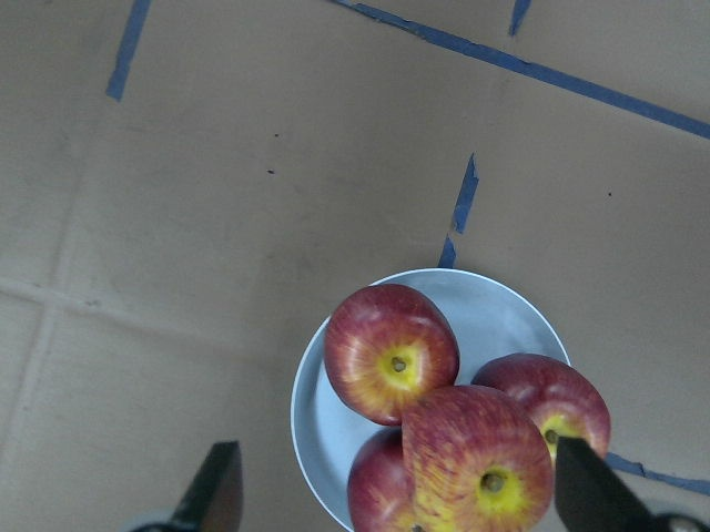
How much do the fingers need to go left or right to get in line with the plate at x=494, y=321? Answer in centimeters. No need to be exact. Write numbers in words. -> Right eight centimetres.
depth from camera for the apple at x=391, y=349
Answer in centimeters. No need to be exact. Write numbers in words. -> Twenty-seven centimetres.
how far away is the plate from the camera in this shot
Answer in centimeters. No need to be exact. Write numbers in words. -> Thirty-four centimetres.
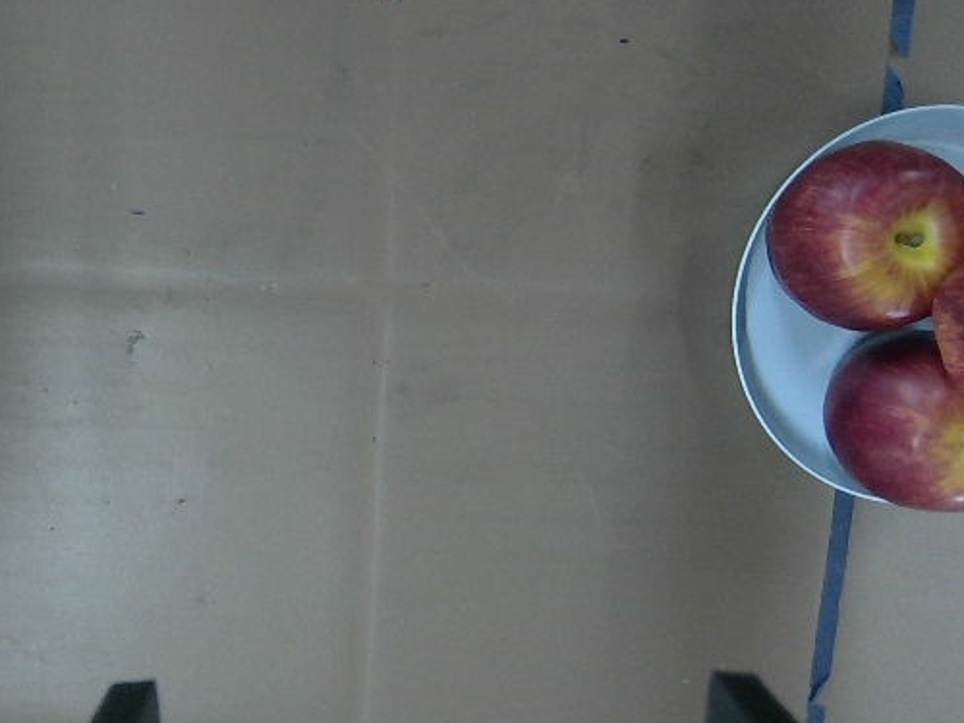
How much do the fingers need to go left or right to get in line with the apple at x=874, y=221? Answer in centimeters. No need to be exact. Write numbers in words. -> Right nineteen centimetres.
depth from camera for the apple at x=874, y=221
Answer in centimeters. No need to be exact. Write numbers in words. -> Thirty-five centimetres.
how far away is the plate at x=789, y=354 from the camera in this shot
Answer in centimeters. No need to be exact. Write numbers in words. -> Forty-two centimetres.
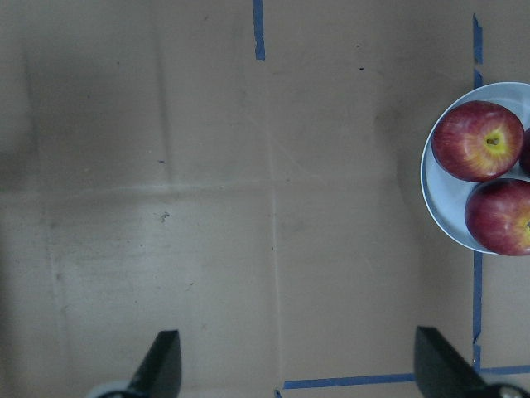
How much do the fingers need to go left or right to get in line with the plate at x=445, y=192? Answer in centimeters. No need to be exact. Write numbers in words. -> Right eighteen centimetres.
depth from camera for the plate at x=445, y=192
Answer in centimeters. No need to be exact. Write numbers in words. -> Forty-two centimetres.
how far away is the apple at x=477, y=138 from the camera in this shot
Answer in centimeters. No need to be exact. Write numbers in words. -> Thirty-five centimetres.
